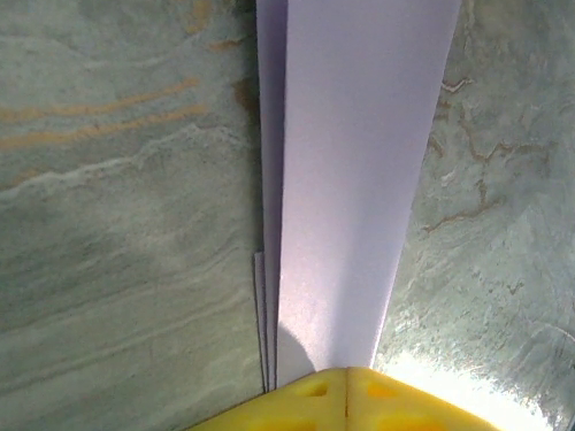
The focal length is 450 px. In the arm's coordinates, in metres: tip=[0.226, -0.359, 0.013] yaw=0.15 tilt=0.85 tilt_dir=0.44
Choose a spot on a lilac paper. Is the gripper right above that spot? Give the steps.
Lilac paper: pixel (373, 12)
Spot straight below the gripper: (331, 388)
Gap right in the image ≈ 0.008 m
Gap up in the image ≈ 0.075 m
Image right, in the arm's axes = (cos(yaw), sin(yaw)) = (cos(0.15), sin(0.15)) = (0.989, 0.149)
Image up, in the arm's axes = (-sin(yaw), cos(yaw)) = (-0.149, 0.989)
Move = gap right · image right + gap up · image up = 0.008 · (0.989, 0.149) + 0.075 · (-0.149, 0.989) = (-0.003, 0.075) m
Goal = tip + move = (0.226, -0.359) + (-0.003, 0.075) = (0.223, -0.284) m
Length of the move = √((-0.003)² + 0.075²) = 0.075 m
Lined up (within 0.02 m)? 0.075 ≥ 0.02, so no
